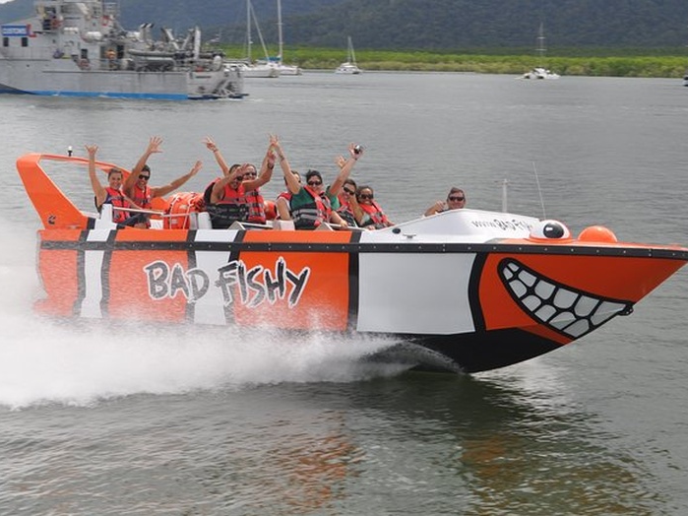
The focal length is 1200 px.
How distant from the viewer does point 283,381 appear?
37.3ft

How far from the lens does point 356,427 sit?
33.4ft

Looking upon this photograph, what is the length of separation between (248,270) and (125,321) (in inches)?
57.7

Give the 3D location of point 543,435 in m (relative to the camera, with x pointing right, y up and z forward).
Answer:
(1.68, -1.49, 10.17)

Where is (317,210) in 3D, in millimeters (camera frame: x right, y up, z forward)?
(-254, 456, 11497)

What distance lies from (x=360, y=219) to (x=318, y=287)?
188cm

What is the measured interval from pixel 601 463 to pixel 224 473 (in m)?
2.99

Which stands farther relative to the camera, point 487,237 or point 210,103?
point 210,103

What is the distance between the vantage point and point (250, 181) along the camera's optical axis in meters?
12.0

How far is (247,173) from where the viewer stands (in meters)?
12.1

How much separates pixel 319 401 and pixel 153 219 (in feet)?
9.65

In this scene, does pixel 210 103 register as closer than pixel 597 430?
No

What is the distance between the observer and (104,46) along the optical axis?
72.8 metres

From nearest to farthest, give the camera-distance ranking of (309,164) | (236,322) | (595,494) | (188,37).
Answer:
1. (595,494)
2. (236,322)
3. (309,164)
4. (188,37)

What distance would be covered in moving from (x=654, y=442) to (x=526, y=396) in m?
1.47

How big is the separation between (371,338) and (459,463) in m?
1.65

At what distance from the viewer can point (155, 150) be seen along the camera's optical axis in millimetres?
12273

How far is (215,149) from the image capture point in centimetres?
1239

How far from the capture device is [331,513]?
27.9 ft

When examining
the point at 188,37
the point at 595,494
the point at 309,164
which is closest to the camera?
the point at 595,494

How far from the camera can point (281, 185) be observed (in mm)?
27628

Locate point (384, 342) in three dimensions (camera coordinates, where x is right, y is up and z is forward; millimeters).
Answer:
(358, -747, 10701)

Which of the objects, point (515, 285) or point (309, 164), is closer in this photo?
point (515, 285)
